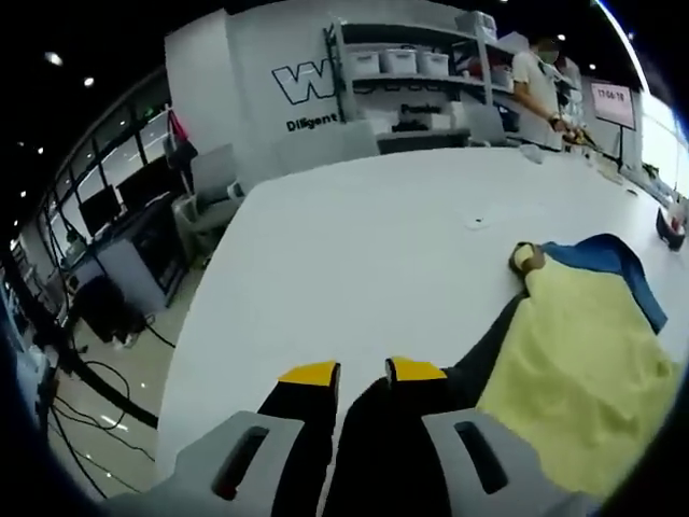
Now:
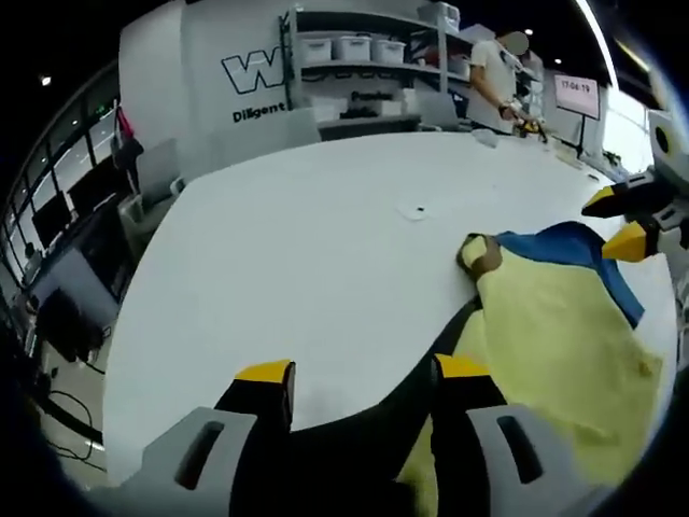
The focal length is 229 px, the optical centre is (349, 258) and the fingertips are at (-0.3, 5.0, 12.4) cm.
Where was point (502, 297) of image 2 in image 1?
[545, 298]
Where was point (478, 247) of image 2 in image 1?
[526, 252]
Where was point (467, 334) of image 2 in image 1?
[515, 326]
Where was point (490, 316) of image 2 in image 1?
[535, 313]
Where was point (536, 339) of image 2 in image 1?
[573, 335]
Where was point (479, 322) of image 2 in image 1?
[525, 317]
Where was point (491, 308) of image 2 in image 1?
[536, 307]
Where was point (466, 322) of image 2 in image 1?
[513, 316]
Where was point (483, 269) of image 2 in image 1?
[531, 270]
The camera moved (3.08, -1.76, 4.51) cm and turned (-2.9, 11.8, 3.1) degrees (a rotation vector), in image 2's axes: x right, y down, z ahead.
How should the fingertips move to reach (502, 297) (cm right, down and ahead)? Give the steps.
Same point in image 1: (545, 298)
Lens distortion: too large to triangulate
Depth ≈ 16.2 cm
Right of the camera ≈ 13.1 cm
Down from the camera ≈ 3.4 cm
Offset = (right, down, depth) − fingertips = (13.1, 3.4, 16.2) − (-0.3, 5.0, 12.4) = (13.4, -1.6, 3.8) cm
Between the fingers? no
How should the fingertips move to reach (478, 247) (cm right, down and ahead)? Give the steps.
Same point in image 1: (526, 252)
Lens distortion: too large to triangulate
Depth ≈ 21.2 cm
Right of the camera ≈ 13.5 cm
Down from the camera ≈ -1.2 cm
Offset = (right, down, depth) − fingertips = (13.5, -1.2, 21.2) − (-0.3, 5.0, 12.4) = (13.8, -6.2, 8.8) cm
Between the fingers? no
